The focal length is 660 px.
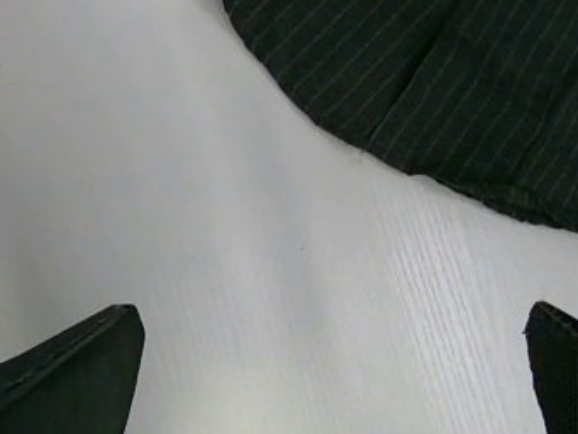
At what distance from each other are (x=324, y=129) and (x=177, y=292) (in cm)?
12.3

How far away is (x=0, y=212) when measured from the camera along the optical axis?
34.8cm

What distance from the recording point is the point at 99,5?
36.6 centimetres

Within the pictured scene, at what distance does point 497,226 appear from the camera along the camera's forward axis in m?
0.40

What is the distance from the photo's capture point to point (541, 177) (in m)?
0.39

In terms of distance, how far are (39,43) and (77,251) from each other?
11.3 centimetres

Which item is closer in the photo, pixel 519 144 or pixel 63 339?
pixel 63 339

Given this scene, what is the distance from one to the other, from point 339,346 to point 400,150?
0.12m

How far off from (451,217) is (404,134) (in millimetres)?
57

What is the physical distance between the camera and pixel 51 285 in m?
0.35

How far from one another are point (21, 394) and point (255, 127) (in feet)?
0.95

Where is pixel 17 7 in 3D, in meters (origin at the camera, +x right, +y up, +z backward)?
(-0.143, 0.111, -0.359)

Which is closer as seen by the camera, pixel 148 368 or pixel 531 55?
pixel 148 368

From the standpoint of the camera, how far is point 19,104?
355 millimetres

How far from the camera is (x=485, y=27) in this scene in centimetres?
39.7

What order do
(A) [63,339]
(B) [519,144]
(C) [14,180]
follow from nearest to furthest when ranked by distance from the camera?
1. (A) [63,339]
2. (C) [14,180]
3. (B) [519,144]

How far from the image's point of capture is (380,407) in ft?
1.22

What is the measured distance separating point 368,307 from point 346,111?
4.44 inches

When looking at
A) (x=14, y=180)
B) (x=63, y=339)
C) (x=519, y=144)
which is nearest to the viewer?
(x=63, y=339)

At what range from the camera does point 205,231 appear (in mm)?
365

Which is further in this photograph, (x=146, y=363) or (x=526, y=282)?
(x=526, y=282)

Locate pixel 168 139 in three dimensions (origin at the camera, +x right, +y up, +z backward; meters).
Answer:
(-0.065, 0.042, -0.366)

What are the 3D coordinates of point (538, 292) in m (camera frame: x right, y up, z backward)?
(0.152, -0.046, -0.395)
